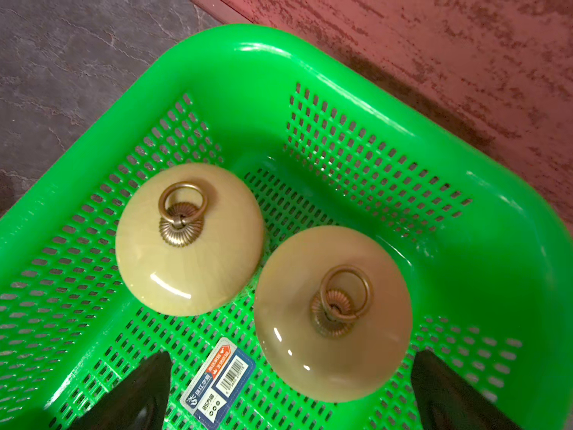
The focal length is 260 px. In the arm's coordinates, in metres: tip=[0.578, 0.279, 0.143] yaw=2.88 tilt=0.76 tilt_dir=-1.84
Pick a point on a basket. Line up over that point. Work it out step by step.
Basket: pixel (42, 329)
Going straight down, the gripper lands at: (287, 353)
Gap right in the image ≈ -0.163 m
Gap up in the image ≈ 0.006 m
Image right, in the arm's axes = (cos(yaw), sin(yaw)) = (cos(2.88), sin(2.88)) = (-0.966, 0.259)
Image up, in the arm's axes = (-sin(yaw), cos(yaw)) = (-0.259, -0.966)
Move = gap right * image right + gap up * image up = -0.163 * (-0.966, 0.259) + 0.006 * (-0.259, -0.966) = (0.156, -0.048) m
New position = tip + move = (0.578, 0.279) + (0.156, -0.048) = (0.734, 0.231) m
Length of the move = sqrt(0.156^2 + (-0.048)^2) = 0.163 m
Lined up already (within 0.02 m)? 0.163 >= 0.02, so no
